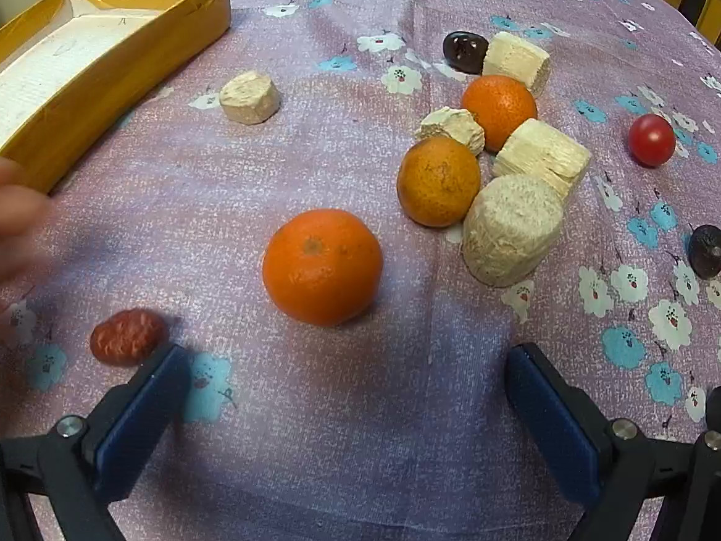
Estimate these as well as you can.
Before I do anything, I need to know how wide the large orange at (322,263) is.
33 mm
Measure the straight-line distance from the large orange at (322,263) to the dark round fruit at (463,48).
155 mm
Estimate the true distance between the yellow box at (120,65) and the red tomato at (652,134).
282 mm
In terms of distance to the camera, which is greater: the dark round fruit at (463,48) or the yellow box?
the dark round fruit
